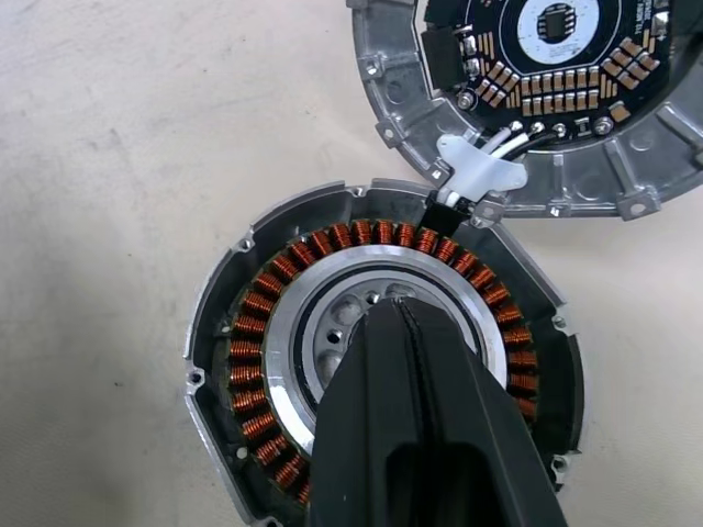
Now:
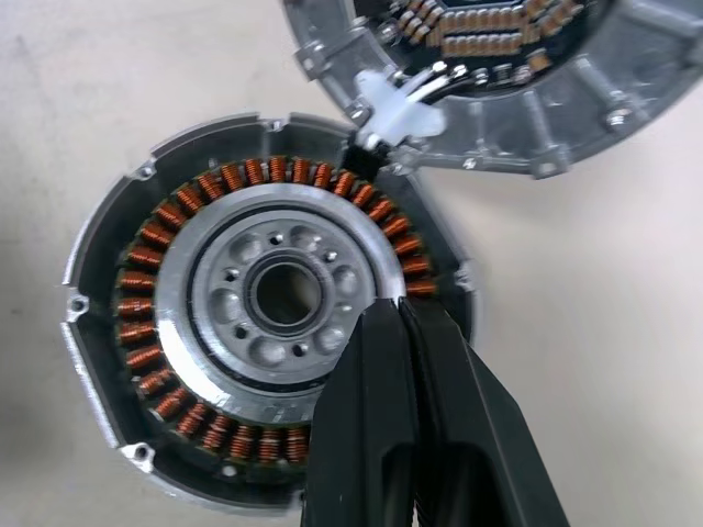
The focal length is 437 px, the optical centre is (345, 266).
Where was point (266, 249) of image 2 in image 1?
[364, 309]
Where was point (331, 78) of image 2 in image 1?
[409, 145]
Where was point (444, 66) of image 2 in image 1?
[520, 125]
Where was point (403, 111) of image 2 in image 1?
[484, 169]
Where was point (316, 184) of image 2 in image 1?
[402, 244]
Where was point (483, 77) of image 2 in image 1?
[562, 131]
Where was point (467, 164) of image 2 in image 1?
[551, 212]
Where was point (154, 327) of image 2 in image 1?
[266, 395]
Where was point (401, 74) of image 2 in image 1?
[480, 135]
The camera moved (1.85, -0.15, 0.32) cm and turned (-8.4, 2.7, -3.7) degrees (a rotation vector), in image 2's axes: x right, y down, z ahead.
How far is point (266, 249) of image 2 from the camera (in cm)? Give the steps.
Match in image 1: (364, 309)
Lens distortion: small
Corrected for the turn = (364, 309) rotated by (8.4, -2.7, 3.7) degrees = (343, 245)
Disparity in x = 343 - 266 = 77 px
Pixels from centre = 343 - 345 = -2 px
Depth = (focal length * move right - pixels from centre * move ahead) / disparity = (437 * 1.85 - (-2) * 0.32) / 77 = (808.45 - (-0.64)) / 77 = 809.09 / 77 = 10.5 cm
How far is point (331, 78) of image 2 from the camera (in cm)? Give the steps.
Match in image 1: (409, 145)
Lens distortion: small
Corrected for the turn = (409, 145) rotated by (8.4, -2.7, 3.7) degrees = (401, 78)
Disparity in x = 401 - 331 = 70 px
Pixels from centre = 401 - 345 = 56 px
Depth = (focal length * move right - pixels from centre * move ahead) / disparity = (437 * 1.85 - 56 * 0.32) / 70 = (808.45 - 17.92) / 70 = 790.53 / 70 = 11.3 cm
